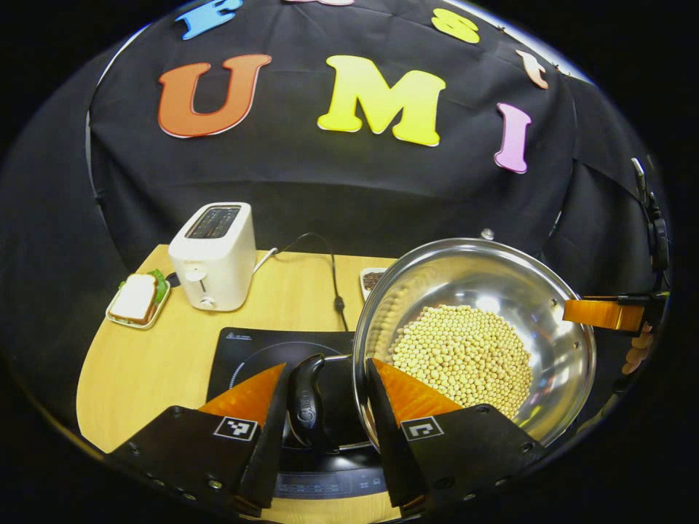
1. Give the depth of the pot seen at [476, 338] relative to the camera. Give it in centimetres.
20.6 centimetres
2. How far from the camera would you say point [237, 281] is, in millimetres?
381 millimetres
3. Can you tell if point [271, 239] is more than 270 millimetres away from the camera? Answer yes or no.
yes
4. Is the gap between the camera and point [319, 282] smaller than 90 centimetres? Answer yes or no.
yes
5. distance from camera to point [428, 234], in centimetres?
76.7 centimetres
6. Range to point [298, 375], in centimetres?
12.1 centimetres
